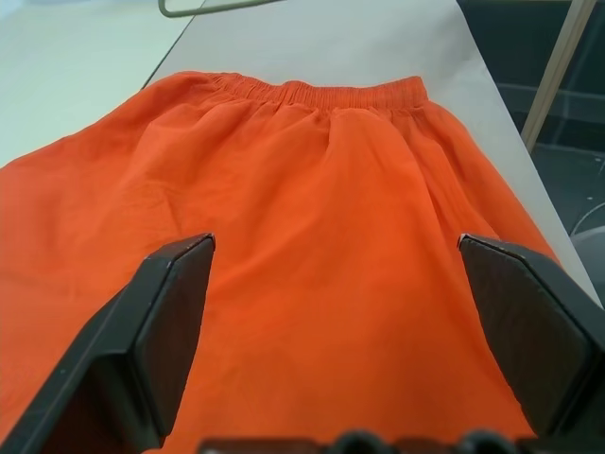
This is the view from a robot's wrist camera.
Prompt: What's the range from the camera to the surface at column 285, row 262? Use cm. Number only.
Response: 22.7

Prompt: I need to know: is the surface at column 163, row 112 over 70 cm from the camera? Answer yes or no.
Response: no

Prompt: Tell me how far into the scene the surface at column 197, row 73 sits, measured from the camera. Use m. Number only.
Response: 0.371

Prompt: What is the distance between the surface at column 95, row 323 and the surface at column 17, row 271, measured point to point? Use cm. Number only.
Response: 21.6

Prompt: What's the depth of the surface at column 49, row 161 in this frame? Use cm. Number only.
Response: 30.5

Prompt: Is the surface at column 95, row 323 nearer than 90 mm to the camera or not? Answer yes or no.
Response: yes

